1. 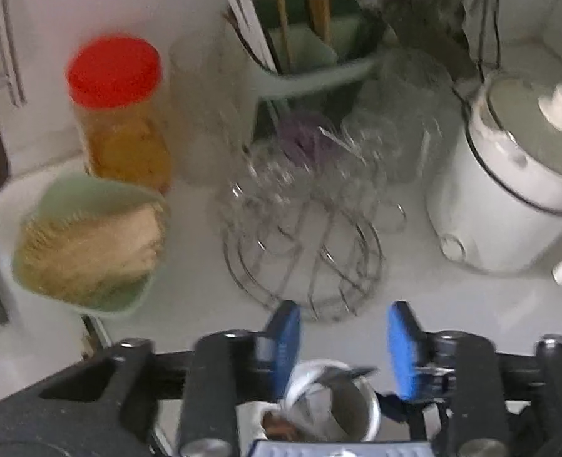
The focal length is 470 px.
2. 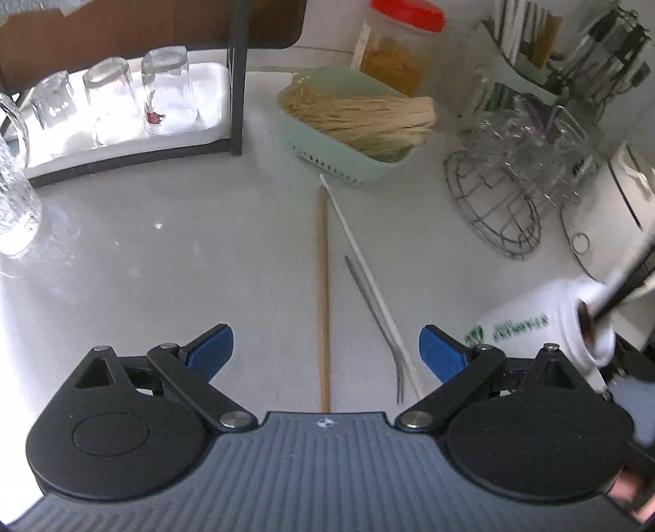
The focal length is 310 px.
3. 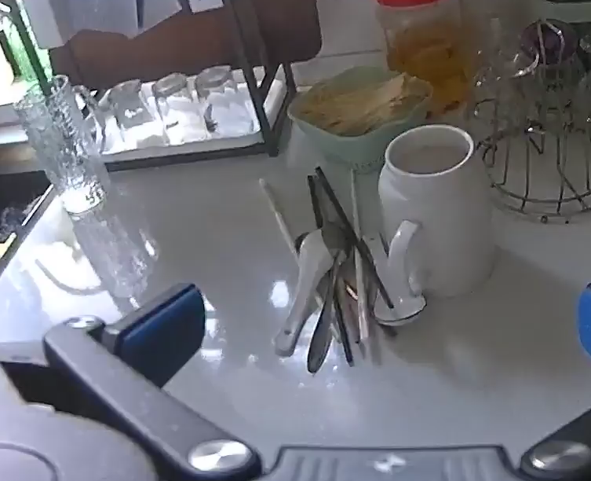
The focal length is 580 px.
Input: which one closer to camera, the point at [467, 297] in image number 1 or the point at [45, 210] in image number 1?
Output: the point at [45, 210] in image number 1
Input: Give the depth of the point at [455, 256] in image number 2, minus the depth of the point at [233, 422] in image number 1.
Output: 23.6 cm
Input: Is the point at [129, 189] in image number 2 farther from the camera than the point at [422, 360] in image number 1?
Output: yes
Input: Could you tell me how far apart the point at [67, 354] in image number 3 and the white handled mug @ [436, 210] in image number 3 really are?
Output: approximately 36.2 cm
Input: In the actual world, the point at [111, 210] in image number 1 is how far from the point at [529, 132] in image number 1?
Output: approximately 41.6 cm
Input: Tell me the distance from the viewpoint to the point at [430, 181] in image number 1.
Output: approximately 60.5 cm
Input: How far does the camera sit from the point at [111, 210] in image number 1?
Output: approximately 45.0 cm
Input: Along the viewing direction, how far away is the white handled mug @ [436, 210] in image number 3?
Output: approximately 41.7 cm
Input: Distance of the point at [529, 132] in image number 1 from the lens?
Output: approximately 40.0 cm
